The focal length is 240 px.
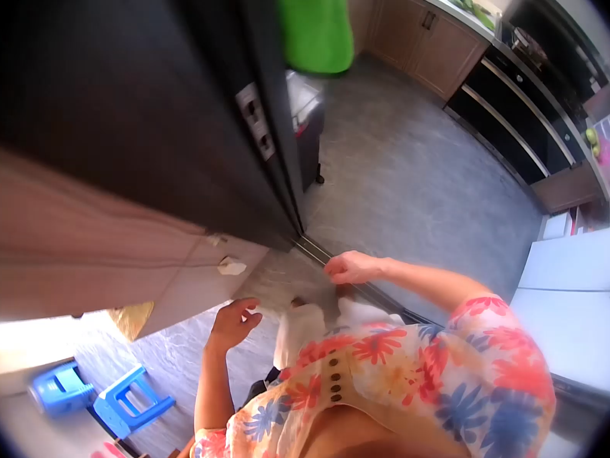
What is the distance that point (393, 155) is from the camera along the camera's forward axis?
123.9 cm

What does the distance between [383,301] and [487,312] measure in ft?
3.32

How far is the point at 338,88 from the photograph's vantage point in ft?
3.91

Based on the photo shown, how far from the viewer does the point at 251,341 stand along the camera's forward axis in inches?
44.96

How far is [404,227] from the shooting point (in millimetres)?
1204

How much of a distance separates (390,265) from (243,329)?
279mm

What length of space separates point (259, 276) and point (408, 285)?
0.95 metres

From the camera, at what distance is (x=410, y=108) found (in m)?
1.23

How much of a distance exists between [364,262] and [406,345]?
0.21 m

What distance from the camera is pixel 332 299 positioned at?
1.21 meters

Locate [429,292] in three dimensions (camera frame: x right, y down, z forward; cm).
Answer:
(21.5, 11.2, 35.8)

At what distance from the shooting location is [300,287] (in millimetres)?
1211

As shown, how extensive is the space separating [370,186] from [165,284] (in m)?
1.11

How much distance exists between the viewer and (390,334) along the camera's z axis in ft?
0.81

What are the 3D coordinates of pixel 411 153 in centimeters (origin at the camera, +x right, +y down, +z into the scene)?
(62.4, -43.6, 123.0)

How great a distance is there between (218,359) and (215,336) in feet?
0.14

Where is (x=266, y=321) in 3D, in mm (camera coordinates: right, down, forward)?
(-197, 485, 1158)

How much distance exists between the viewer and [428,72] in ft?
3.34
